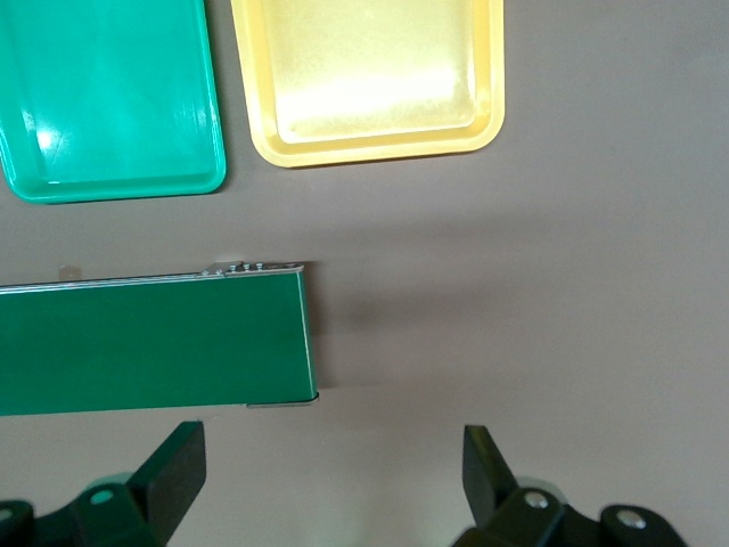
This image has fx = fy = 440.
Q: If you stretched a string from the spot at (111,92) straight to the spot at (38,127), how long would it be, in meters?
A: They're about 0.098 m apart.
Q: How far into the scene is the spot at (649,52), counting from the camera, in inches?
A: Estimated at 17.9 in.
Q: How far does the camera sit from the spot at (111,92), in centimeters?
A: 48.4 cm from the camera.
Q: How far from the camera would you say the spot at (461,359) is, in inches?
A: It's about 21.7 in away.
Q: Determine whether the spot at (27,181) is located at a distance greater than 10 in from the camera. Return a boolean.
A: true
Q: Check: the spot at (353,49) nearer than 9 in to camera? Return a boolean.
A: false
